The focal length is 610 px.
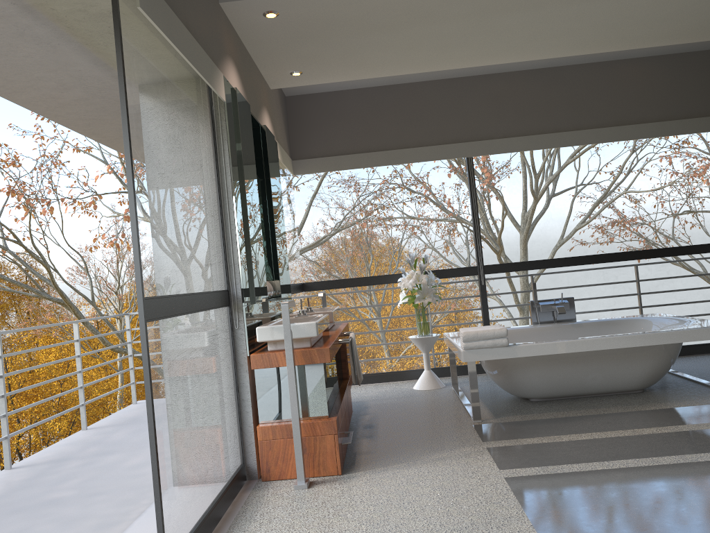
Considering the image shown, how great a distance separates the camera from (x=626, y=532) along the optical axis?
7.79 ft

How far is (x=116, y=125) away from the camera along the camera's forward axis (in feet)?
14.3

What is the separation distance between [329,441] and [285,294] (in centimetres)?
167

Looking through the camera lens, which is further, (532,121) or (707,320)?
(532,121)

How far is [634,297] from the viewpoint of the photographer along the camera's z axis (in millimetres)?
7669

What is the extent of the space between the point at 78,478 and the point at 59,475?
0.72 ft

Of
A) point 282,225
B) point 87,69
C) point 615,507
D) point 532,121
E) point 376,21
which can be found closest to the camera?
point 615,507

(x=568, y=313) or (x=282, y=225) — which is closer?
(x=282, y=225)

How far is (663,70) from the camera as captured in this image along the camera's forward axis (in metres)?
6.14

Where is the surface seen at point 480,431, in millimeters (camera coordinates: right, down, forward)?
(822, 1122, 4037)

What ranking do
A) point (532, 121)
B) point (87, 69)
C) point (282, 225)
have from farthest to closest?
1. point (532, 121)
2. point (282, 225)
3. point (87, 69)

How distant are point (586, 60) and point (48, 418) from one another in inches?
229

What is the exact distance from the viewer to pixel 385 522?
2.70 m

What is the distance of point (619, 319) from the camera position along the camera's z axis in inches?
212

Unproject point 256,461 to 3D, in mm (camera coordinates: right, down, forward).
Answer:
(-555, 1139, 3479)

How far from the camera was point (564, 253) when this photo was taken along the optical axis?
7705 millimetres

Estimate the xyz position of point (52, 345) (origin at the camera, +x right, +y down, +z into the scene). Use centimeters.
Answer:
(-242, 68, 492)

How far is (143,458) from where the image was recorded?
13.7 ft

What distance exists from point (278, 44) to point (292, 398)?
2.53m

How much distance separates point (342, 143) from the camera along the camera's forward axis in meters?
6.27

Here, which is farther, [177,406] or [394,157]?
[394,157]

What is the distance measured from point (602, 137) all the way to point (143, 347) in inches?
209

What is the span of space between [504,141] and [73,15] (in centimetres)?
446
